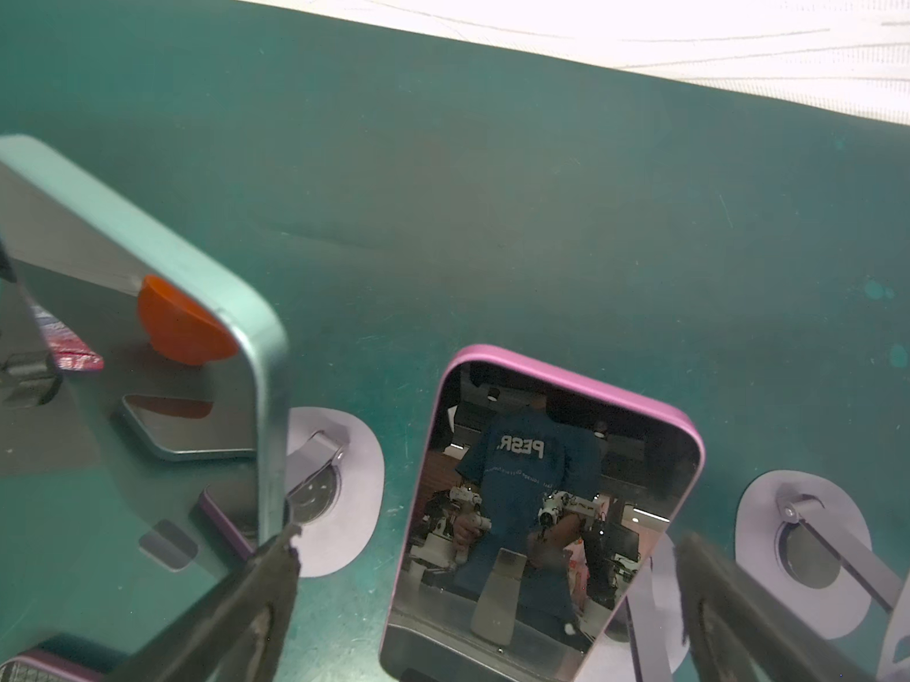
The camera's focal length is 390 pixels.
1. What vertical jog, in the gripper's frame, puts the fingertips in line with the silver-edged phone located at column 155, row 335 (cm)? Use signs: + is up.
5.3
2. Looking at the image, is the pink-edged phone located at column 544, row 509 situated on the gripper's left or right?
right
3. Is the tool tip left of the silver-edged phone located at column 155, row 335? (Y/N)
N
4. I'd like the distance from the camera to the pink-edged phone located at column 544, row 509. I need it in cm.
11.0
5. How far in front of the end effector tip, along its axis, is the silver-edged phone located at column 155, row 335 (cm)?
0.7
